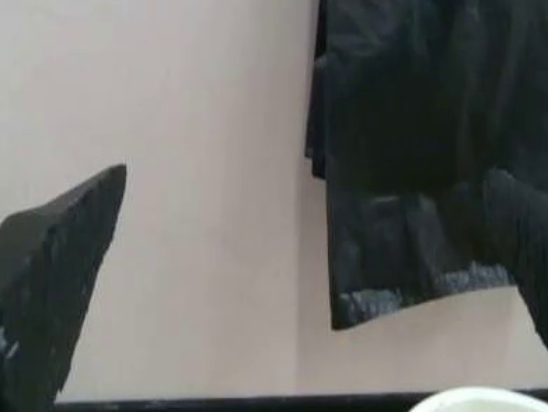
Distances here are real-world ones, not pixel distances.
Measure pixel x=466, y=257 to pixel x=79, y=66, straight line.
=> 0.474 m
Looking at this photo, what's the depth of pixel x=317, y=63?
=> 0.495 m
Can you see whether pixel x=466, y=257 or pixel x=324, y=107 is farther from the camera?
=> pixel x=466, y=257
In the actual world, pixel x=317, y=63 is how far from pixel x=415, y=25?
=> 0.107 m
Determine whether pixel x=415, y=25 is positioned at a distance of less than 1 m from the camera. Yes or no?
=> yes
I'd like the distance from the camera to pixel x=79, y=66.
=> 0.496 m
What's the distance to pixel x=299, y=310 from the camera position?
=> 0.654 m
